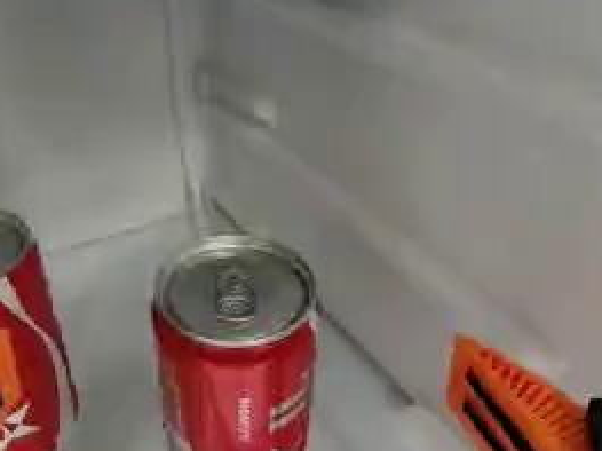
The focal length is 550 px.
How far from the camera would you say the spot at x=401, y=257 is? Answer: 246mm
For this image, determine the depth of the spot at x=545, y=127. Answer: 173mm
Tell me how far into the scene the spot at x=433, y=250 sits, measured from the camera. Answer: 228mm
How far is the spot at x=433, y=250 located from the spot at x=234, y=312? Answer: 96mm
